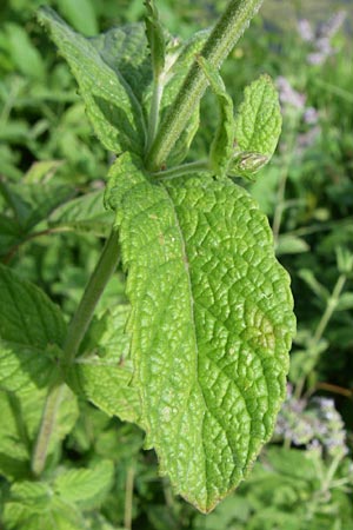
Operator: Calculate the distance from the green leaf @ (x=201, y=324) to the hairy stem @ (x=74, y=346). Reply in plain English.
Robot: I'd say 2.2 in.
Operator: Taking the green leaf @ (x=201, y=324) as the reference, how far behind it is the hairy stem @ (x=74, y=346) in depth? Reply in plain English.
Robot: The gap is 1.9 in.
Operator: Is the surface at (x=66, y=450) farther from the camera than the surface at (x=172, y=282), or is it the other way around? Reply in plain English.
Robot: The surface at (x=66, y=450) is further.
